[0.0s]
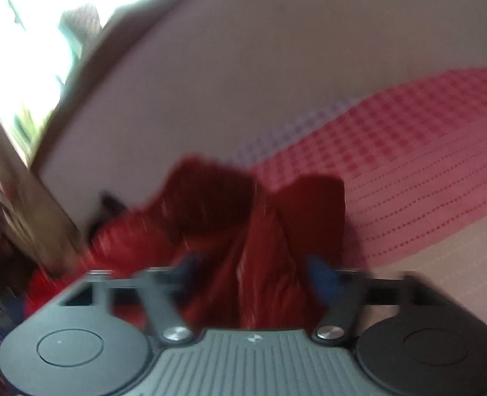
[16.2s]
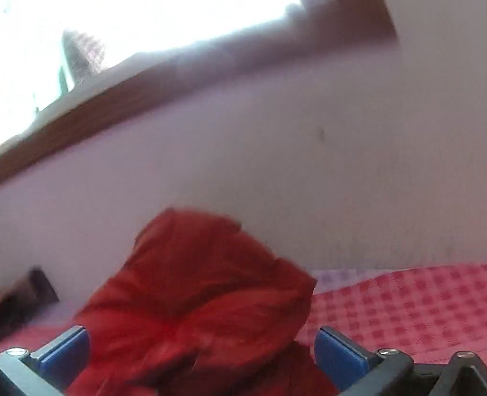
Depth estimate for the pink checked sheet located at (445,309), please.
I'd estimate 34.7 centimeters.
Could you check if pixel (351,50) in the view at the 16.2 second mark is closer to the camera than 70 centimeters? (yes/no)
Yes
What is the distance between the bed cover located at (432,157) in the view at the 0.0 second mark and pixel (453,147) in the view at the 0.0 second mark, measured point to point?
2.9 centimeters
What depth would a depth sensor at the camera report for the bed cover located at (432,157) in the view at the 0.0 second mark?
Approximately 22.6 centimeters.
